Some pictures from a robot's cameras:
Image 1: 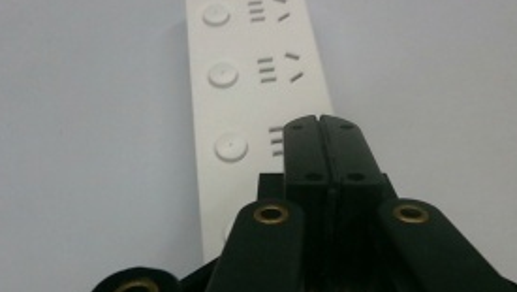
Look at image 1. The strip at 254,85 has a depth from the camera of 21.4 cm.
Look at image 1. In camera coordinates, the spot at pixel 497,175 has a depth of 20.9 cm.
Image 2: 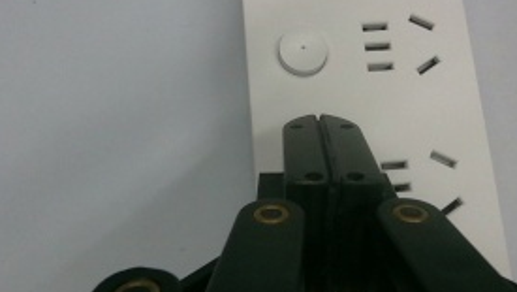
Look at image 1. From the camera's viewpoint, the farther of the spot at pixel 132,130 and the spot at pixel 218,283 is the spot at pixel 132,130.
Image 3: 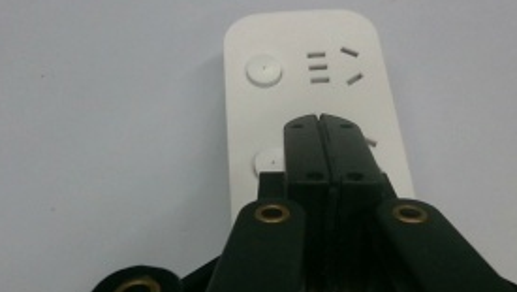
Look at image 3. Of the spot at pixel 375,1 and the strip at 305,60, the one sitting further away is the spot at pixel 375,1.
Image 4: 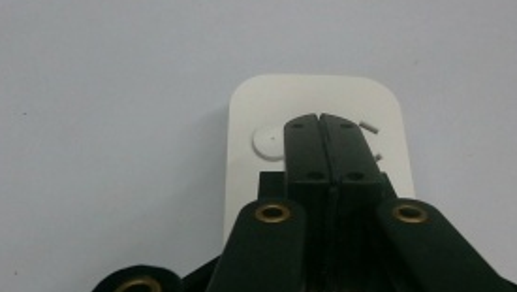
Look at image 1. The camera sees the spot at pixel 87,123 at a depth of 24.3 cm.
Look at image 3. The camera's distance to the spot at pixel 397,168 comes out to 15.5 cm.
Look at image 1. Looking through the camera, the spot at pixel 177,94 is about 24.9 cm away.
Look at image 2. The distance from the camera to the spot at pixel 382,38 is 12.7 cm.
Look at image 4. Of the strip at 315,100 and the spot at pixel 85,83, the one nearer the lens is the strip at 315,100.
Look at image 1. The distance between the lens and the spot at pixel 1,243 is 21.1 cm.
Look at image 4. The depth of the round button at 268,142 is 15.6 cm.
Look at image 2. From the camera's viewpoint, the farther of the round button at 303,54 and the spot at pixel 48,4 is the spot at pixel 48,4.
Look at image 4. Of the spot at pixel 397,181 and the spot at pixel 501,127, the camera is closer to the spot at pixel 397,181.
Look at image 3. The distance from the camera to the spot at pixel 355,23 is 18.7 cm.
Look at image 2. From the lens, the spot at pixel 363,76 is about 12.5 cm away.
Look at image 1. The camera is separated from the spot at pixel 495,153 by 21.5 cm.
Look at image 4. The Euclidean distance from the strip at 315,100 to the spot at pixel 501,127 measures 10.3 cm.
